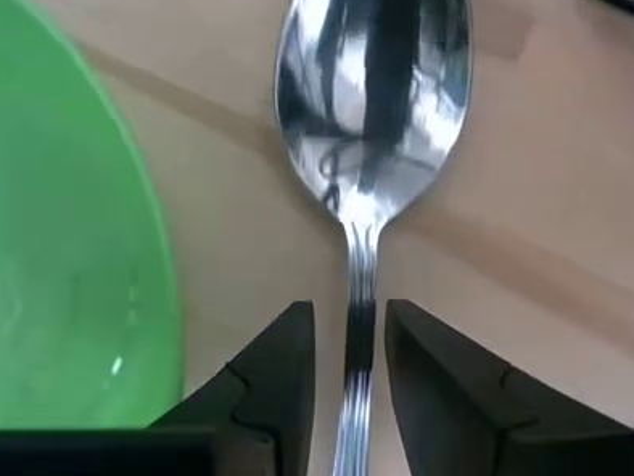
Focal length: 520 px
Distance of the metal spoon at (366,84) from the gripper fingertips?
My estimate: 4.9 centimetres.
